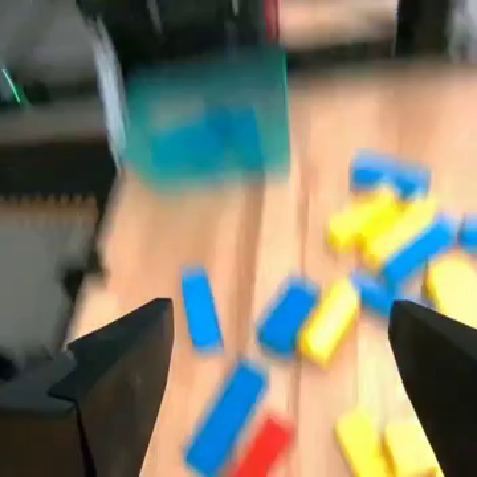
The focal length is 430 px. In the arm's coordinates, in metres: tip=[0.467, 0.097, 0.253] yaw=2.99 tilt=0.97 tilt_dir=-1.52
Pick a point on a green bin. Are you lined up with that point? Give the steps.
Green bin: at (207, 126)
Going straight down, the gripper lands at: (357, 449)
Offset right in the image: about -0.123 m
Offset up in the image: about 0.349 m
Image right, in the arm's axes = (cos(yaw), sin(yaw)) = (cos(2.99), sin(2.99)) = (-0.989, 0.151)
Image up, in the arm's axes = (-sin(yaw), cos(yaw)) = (-0.151, -0.989)
Move = offset right * image right + offset up * image up = -0.123 * (-0.989, 0.151) + 0.349 * (-0.151, -0.989) = (0.069, -0.364) m
New position = tip + move = (0.467, 0.097) + (0.069, -0.364) = (0.536, -0.267) m
Distance to move = sqrt(0.069^2 + (-0.364)^2) = 0.370 m
Lined up (within 0.02 m)? 0.370 >= 0.02, so no
